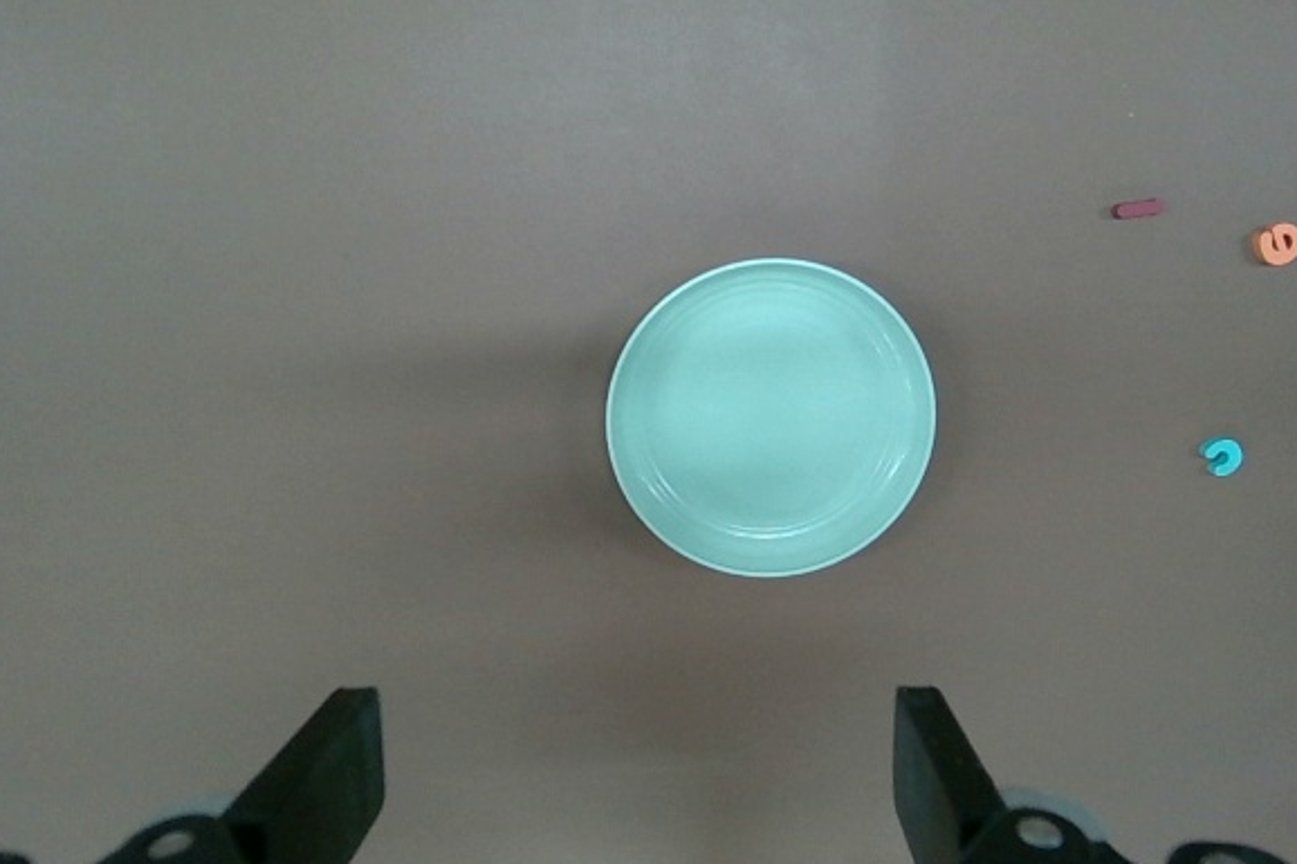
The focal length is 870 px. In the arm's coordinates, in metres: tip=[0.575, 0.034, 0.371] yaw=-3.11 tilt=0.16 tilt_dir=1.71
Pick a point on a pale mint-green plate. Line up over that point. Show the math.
Pale mint-green plate: at (770, 418)
Going straight down, the gripper lands at: (666, 332)
Offset right in the image ~ 0.062 m
Offset up in the image ~ -0.057 m
Image right, in the arm's axes = (cos(yaw), sin(yaw)) = (cos(-3.11), sin(-3.11)) = (-1.000, -0.032)
Image up, in the arm's axes = (-sin(yaw), cos(yaw)) = (0.032, -1.000)
Move = offset right * image right + offset up * image up = 0.062 * (-1.000, -0.032) + (-0.057) * (0.032, -1.000) = (-0.064, 0.055) m
Goal = tip + move = (0.575, 0.034) + (-0.064, 0.055) = (0.511, 0.089) m
Length of the move = sqrt((-0.064)**2 + 0.055**2) = 0.084 m
Already lined up (within 0.02 m)? 0.084 >= 0.02, so no
